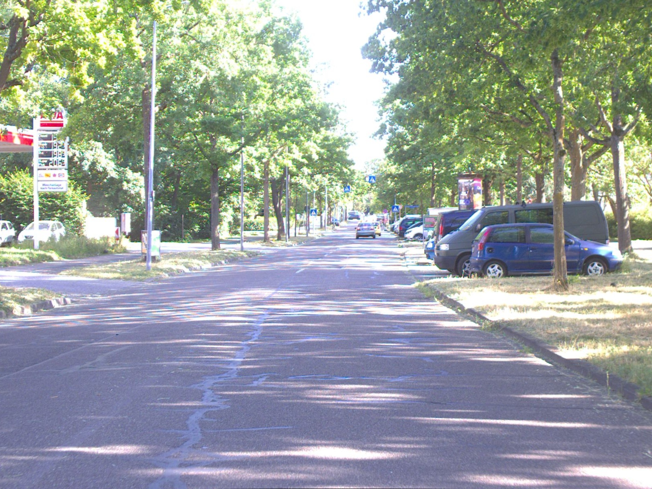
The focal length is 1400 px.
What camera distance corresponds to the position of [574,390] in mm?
12928

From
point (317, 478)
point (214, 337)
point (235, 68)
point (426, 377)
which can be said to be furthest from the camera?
point (235, 68)

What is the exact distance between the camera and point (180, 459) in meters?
8.93

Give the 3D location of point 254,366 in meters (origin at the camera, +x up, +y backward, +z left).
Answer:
(-1.30, -15.07, 0.77)

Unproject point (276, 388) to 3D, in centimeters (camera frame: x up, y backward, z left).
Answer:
(-131, -1283, 45)

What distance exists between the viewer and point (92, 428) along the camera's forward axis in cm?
1027

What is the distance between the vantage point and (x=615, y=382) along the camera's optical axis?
13.1 m

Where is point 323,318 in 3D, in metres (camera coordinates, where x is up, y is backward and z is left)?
(-1.17, -22.07, 0.03)

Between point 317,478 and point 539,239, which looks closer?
point 317,478

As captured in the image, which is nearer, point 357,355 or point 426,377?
point 426,377

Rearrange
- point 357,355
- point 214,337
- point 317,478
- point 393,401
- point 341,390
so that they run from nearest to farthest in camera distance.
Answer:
point 317,478
point 393,401
point 341,390
point 357,355
point 214,337

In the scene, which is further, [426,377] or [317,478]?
[426,377]

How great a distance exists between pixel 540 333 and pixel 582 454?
365 inches

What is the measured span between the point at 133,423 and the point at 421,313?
45.5ft

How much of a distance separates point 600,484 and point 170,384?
5.77 meters

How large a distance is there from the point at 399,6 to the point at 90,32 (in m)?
6.54

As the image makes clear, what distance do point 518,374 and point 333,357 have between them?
8.02ft

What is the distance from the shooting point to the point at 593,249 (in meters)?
33.8

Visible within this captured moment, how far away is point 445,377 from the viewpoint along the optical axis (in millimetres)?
13865

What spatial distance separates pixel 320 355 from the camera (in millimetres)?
16061

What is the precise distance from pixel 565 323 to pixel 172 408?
9267 millimetres

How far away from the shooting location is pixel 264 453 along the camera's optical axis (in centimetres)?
913

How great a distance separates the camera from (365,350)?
55.1 feet
